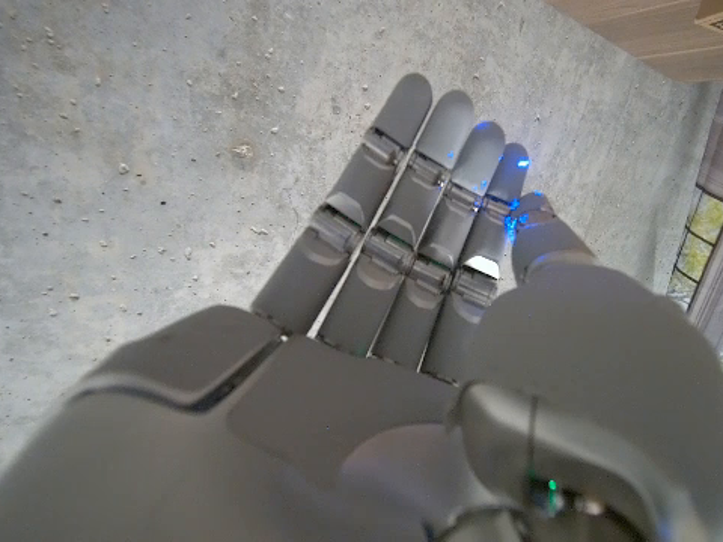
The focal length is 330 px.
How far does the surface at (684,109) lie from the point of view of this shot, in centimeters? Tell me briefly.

From the lens, the surface at (684,109) is about 66.4cm away.

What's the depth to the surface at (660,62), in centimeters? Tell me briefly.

The surface at (660,62) has a depth from the camera of 54.8cm.

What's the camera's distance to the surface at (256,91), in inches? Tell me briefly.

From the viewpoint of this photo, the surface at (256,91) is 14.8in away.

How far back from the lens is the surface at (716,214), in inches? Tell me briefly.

The distance between the lens and the surface at (716,214) is 22.8in.

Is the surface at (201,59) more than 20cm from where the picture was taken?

Yes.

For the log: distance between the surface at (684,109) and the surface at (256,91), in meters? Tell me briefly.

From the surface at (684,109) to the surface at (256,91) it is 0.892m.

